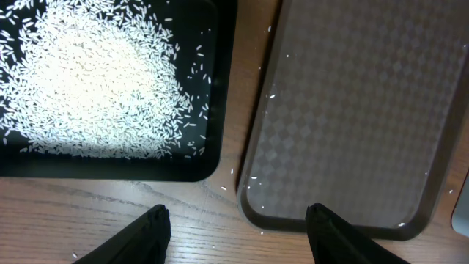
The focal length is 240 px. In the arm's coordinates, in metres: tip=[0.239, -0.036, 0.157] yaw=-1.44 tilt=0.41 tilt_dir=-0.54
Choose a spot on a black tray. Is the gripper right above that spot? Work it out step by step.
Black tray: at (198, 15)
Going straight down, the gripper lands at: (194, 143)
Gap right in the picture ≈ 0.005 m
Gap up in the picture ≈ 0.129 m
Picture right, in the arm's axes = (cos(yaw), sin(yaw)) = (cos(-1.44), sin(-1.44)) = (0.130, -0.991)
Picture up, in the arm's axes = (-sin(yaw), cos(yaw)) = (0.991, 0.130)
Move = gap right × picture right + gap up × picture up = 0.005 × (0.130, -0.991) + 0.129 × (0.991, 0.130) = (0.128, 0.012) m
Target = tip + move = (0.239, -0.036) + (0.128, 0.012) = (0.367, -0.024) m
Length of the move = √(0.128² + 0.012²) = 0.129 m
Lined up (within 0.02 m)? 0.129 ≥ 0.02, so no
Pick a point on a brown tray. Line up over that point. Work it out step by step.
Brown tray: at (363, 101)
Going straight down, the gripper lands at: (194, 143)
Gap right in the picture ≈ 0.211 m
Gap up in the picture ≈ 0.047 m
Picture right, in the arm's axes = (cos(yaw), sin(yaw)) = (cos(-1.44), sin(-1.44)) = (0.130, -0.991)
Picture up, in the arm's axes = (-sin(yaw), cos(yaw)) = (0.991, 0.130)
Move = gap right × picture right + gap up × picture up = 0.211 × (0.130, -0.991) + 0.047 × (0.991, 0.130) = (0.074, -0.203) m
Target = tip + move = (0.239, -0.036) + (0.074, -0.203) = (0.313, -0.239) m
Length of the move = √(0.074² + (-0.203)²) = 0.216 m
Lined up before the move (within 0.02 m)? 0.216 ≥ 0.02, so no
